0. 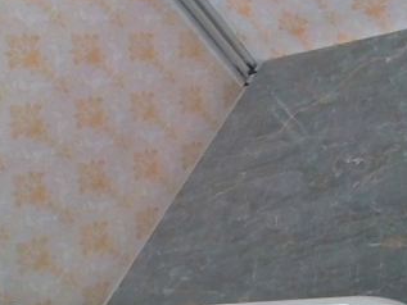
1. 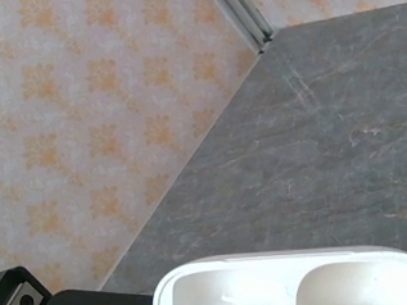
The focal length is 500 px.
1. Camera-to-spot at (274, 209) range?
21.7 inches
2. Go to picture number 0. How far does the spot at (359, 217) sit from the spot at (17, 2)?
21.3 inches
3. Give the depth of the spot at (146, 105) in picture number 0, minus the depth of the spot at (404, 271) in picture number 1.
28.7 inches
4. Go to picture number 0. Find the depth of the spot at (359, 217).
18.9 inches
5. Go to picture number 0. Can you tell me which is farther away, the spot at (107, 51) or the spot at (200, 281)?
The spot at (107, 51)
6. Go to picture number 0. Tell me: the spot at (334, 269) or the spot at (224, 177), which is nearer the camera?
The spot at (334, 269)
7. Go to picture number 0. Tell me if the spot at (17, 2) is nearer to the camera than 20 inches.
No
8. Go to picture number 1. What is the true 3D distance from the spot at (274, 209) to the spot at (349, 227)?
4.2 inches
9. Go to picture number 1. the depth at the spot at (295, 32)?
31.4 inches
